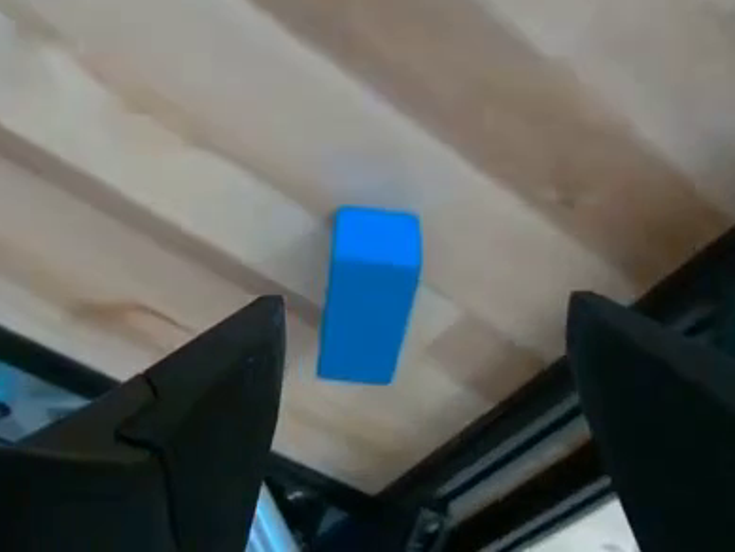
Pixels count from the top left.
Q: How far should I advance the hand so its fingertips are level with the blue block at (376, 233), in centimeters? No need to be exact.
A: 10 centimeters
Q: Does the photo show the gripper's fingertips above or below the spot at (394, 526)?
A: above
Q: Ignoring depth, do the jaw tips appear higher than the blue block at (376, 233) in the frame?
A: no
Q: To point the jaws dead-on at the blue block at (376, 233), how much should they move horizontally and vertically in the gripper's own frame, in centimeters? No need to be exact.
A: left 1 centimeter / down 3 centimeters
